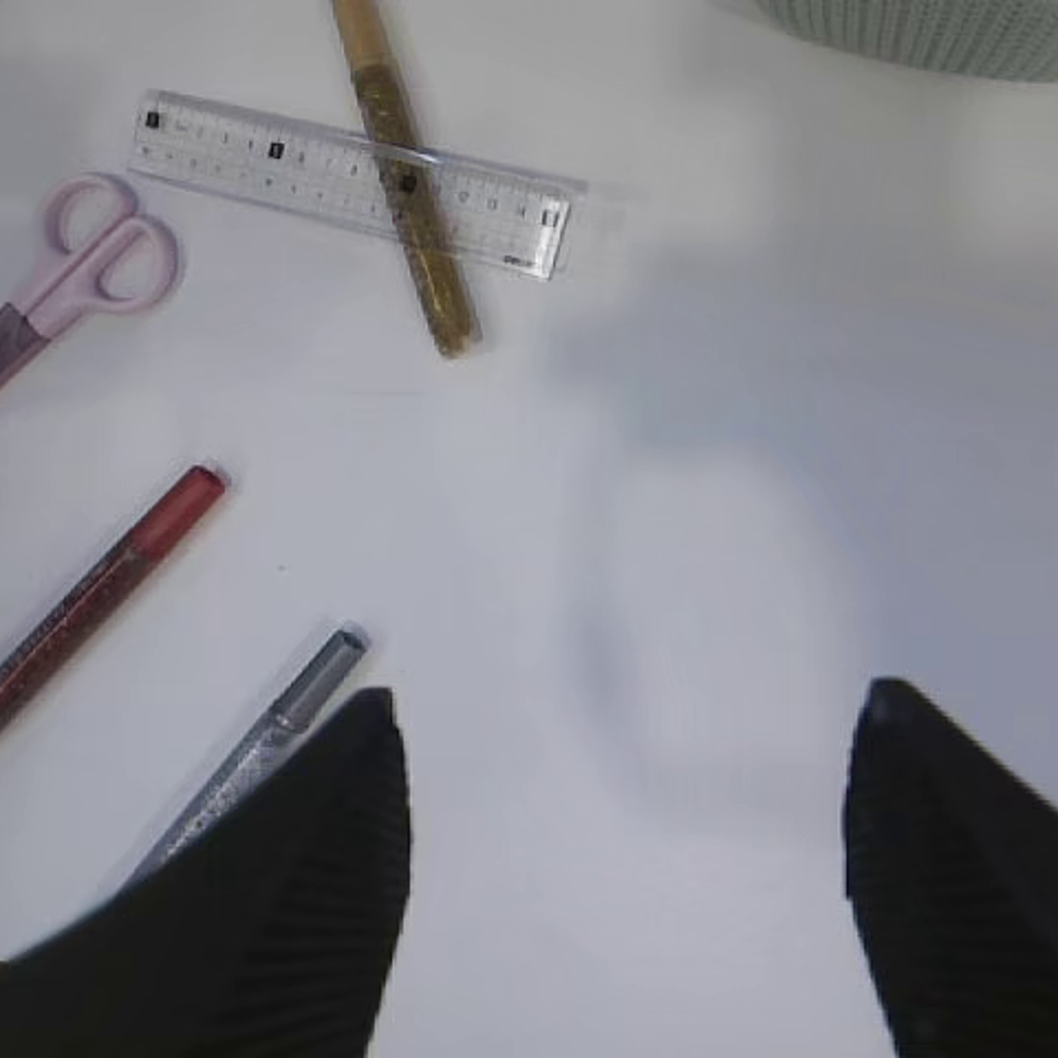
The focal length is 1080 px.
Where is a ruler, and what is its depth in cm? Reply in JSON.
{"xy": [505, 214], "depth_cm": 34.6}
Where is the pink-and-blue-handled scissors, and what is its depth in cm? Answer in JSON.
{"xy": [69, 285], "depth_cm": 36.8}
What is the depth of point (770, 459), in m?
0.338
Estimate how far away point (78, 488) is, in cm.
37.0
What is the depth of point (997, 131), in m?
0.335
